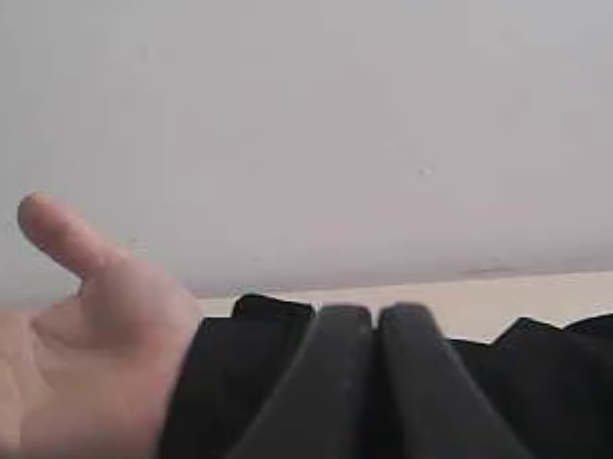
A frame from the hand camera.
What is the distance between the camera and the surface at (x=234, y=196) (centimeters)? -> around 70.6 cm
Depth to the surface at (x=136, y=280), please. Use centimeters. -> around 36.7 cm
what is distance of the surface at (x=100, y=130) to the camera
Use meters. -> around 0.684 m
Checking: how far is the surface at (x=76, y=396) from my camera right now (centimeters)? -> around 35.1 cm
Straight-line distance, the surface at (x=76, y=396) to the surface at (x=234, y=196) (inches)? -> around 14.4 in
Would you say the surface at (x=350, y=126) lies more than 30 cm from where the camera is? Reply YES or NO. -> YES
